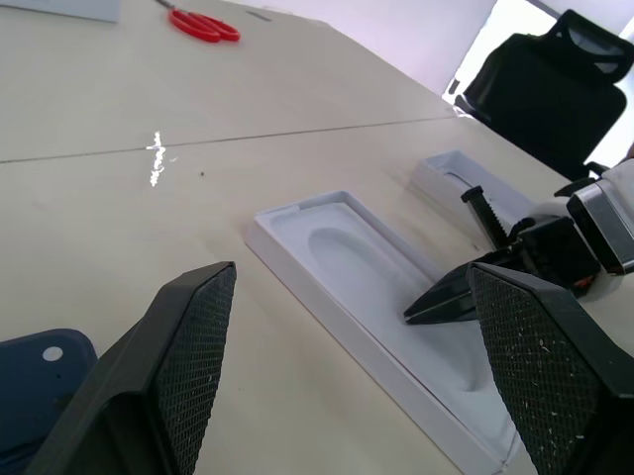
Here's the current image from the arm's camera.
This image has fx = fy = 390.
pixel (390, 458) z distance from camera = 0.168 m.
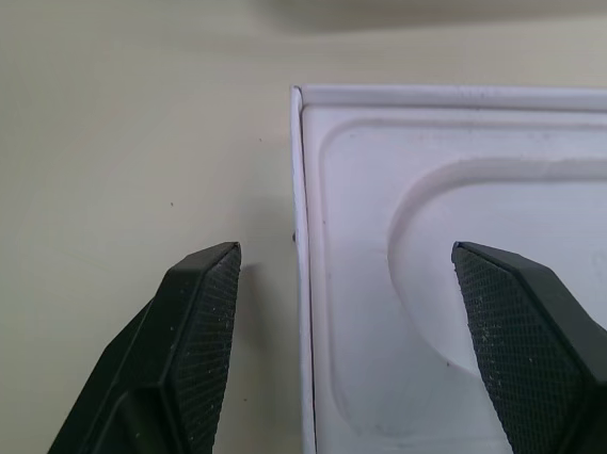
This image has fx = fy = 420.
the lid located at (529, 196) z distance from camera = 0.121 m.
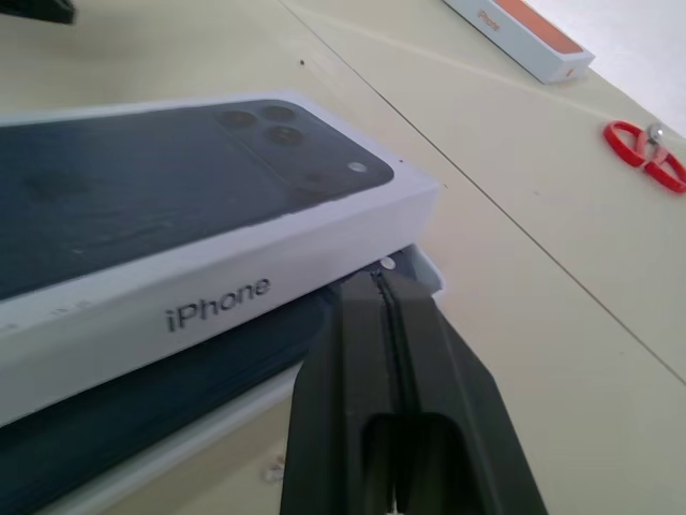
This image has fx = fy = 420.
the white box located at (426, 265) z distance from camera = 0.196 m.
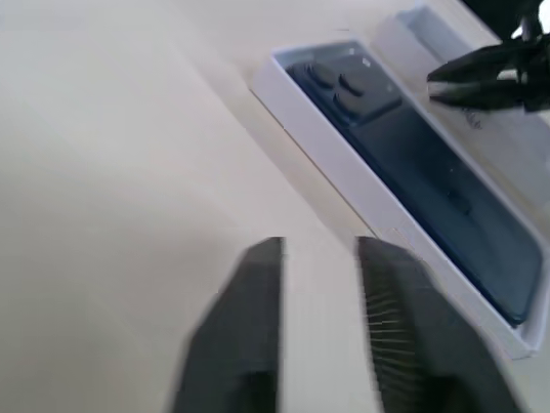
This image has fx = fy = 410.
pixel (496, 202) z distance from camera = 0.219 m.
